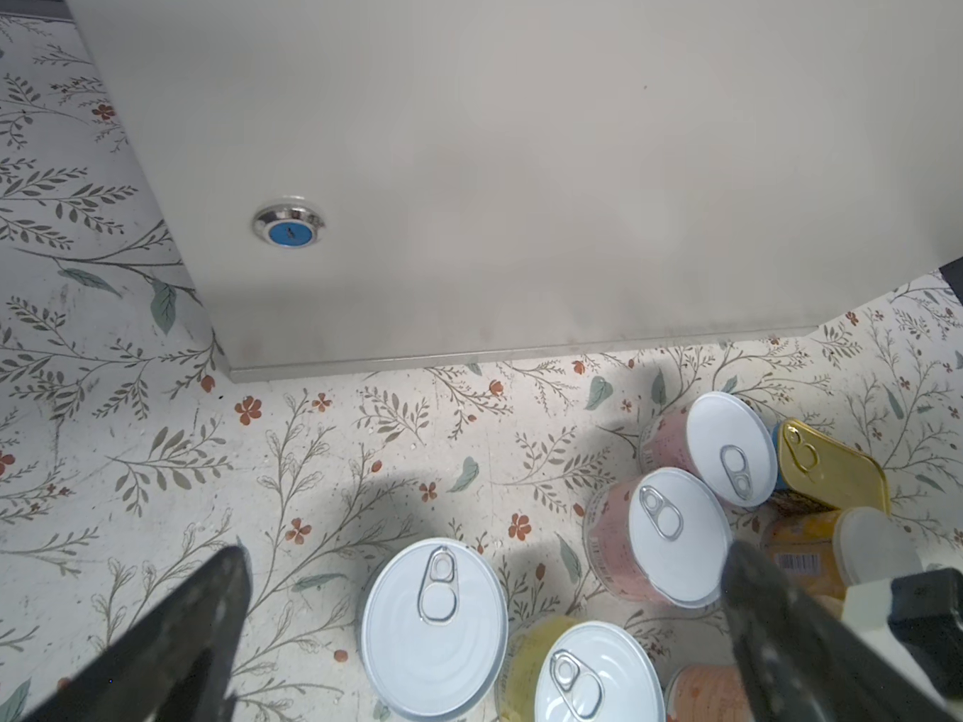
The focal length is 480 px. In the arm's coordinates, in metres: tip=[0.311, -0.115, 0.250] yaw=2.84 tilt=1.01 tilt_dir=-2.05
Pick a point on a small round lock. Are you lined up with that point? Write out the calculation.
Small round lock: pixel (288, 225)
Where the gripper would land if it went straight down: (381, 587)
Offset right in the picture ~ -0.058 m
Offset up in the picture ~ 0.111 m
Picture right, in the arm's axes = (cos(yaw), sin(yaw)) = (cos(2.84), sin(2.84)) = (-0.955, 0.297)
Picture up, in the arm's axes = (-sin(yaw), cos(yaw)) = (-0.297, -0.955)
Move = offset right * picture right + offset up * picture up = -0.058 * (-0.955, 0.297) + 0.111 * (-0.297, -0.955) = (0.022, -0.123) m
Target = tip + move = (0.311, -0.115) + (0.022, -0.123) = (0.333, -0.238) m
Distance to move = sqrt(0.022**2 + (-0.123)**2) = 0.125 m
Lined up (within 0.02 m)? 0.125 >= 0.02, so no
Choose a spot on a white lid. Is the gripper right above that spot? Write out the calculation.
White lid: pixel (678, 528)
Where the gripper would land if it went straight down: (381, 587)
Offset right in the picture ~ 0.185 m
Offset up in the picture ~ 0.029 m
Picture right, in the arm's axes = (cos(yaw), sin(yaw)) = (cos(2.84), sin(2.84)) = (-0.955, 0.297)
Picture up, in the arm's axes = (-sin(yaw), cos(yaw)) = (-0.297, -0.955)
Move = offset right * picture right + offset up * picture up = 0.185 * (-0.955, 0.297) + 0.029 * (-0.297, -0.955) = (-0.185, 0.027) m
Target = tip + move = (0.311, -0.115) + (-0.185, 0.027) = (0.126, -0.088) m
Distance to move = sqrt((-0.185)**2 + 0.027**2) = 0.187 m
Lined up (within 0.02 m)? 0.187 >= 0.02, so no
